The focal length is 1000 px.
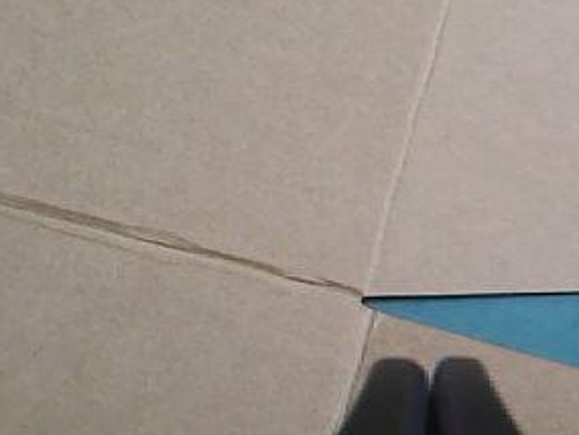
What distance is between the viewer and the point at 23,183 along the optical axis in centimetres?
24.1

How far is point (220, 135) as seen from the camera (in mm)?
240

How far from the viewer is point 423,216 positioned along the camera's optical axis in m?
0.23

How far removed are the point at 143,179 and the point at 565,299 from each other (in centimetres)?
10.1

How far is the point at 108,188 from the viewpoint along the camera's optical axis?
0.24m

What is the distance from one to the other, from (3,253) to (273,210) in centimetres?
6.0

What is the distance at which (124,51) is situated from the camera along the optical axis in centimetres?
25.0

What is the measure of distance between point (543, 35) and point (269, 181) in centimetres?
7.7

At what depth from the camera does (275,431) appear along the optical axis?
0.22 meters

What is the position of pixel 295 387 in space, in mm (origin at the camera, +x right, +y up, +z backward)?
(2, -36, -220)

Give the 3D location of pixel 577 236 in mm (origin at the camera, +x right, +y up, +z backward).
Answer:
(66, -5, -224)

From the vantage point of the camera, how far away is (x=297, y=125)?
23.9cm

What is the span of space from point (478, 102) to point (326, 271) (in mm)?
55

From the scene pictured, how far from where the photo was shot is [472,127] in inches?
9.25

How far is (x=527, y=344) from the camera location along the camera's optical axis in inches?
8.59

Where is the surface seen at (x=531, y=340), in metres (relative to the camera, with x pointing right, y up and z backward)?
(0.053, -0.027, -0.218)

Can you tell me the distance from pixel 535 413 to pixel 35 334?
11.0 centimetres

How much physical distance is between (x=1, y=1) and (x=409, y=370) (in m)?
0.18
